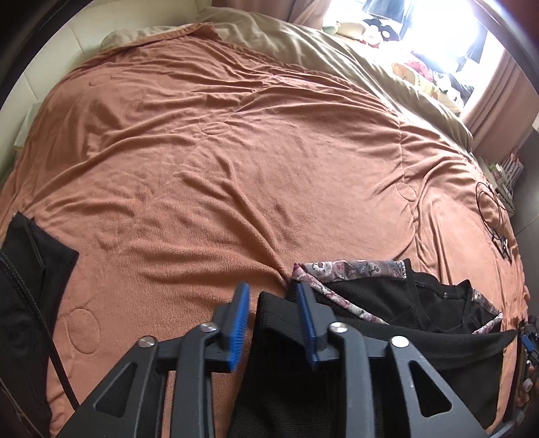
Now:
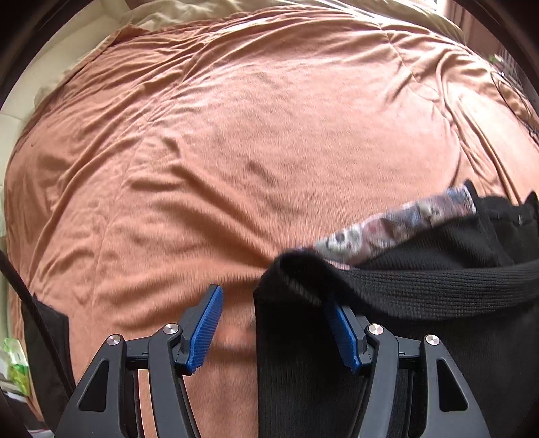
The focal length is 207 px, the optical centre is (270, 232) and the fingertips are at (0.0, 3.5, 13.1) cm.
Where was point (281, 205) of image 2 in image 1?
[290, 238]
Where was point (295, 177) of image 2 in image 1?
[302, 225]
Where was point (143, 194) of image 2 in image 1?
[193, 190]
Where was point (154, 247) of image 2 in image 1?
[198, 232]
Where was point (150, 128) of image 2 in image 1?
[204, 140]
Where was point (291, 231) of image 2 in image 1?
[291, 255]
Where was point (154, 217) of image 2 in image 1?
[202, 211]
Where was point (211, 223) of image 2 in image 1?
[247, 233]
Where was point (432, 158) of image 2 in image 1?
[388, 240]
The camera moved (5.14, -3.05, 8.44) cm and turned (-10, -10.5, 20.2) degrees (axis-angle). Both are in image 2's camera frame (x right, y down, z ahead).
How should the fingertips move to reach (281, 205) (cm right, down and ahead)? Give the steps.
Match in image 1: (290, 238)
Lens distortion: small
Without the rotation = (290, 238) rotated by (10, 10.5, -20.2) degrees = (324, 187)
Parallax in x = 324 - 281 = 43 px
Pixels from centre = 324 - 270 = 54 px
Depth = (focal length · move right - pixels from centre · move ahead) / parallax = (207 · 5.14 - 54 · 8.44) / 43 = (1063.98 - 455.76) / 43 = 608.22 / 43 = 14.1 cm
Right of the camera = (x - centre x) · depth / focal length = (281 - 270) · 14.1 / 207 = 0.7 cm
Down from the camera = (y - centre y) · depth / focal length = (205 - 232) · 14.1 / 207 = -1.8 cm
Offset = (right, down, depth) - fingertips = (0.7, -1.8, 14.1) - (0.0, 3.5, 13.1) = (0.7, -5.3, 1.0) cm
Is that point where the fingertips would close? no
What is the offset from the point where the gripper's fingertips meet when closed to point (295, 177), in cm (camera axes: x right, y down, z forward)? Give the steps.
Match in image 1: (302, 225)
Lens distortion: small
Without the rotation = (302, 225) rotated by (10, 10.5, -20.2) degrees = (332, 169)
Parallax in x = 332 - 295 = 37 px
Pixels from centre = 332 - 270 = 62 px
Depth = (focal length · move right - pixels from centre · move ahead) / parallax = (207 · 5.14 - 62 · 8.44) / 37 = (1063.98 - 523.28) / 37 = 540.7 / 37 = 14.6 cm
Right of the camera ≈ 1.8 cm
Down from the camera ≈ -4.0 cm
Offset = (right, down, depth) - fingertips = (1.8, -4.0, 14.6) - (0.0, 3.5, 13.1) = (1.8, -7.5, 1.5) cm
Is that point where the fingertips would close? no
